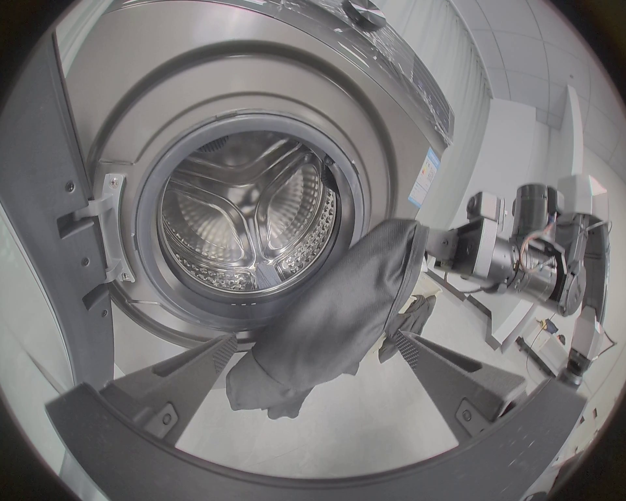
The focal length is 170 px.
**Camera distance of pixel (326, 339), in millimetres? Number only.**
162

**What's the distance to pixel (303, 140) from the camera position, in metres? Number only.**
0.169

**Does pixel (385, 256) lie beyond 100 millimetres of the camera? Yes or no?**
Yes

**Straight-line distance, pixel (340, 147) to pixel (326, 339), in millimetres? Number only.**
220

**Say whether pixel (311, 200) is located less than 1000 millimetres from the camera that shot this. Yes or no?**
Yes

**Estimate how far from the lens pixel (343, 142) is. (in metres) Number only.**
0.192

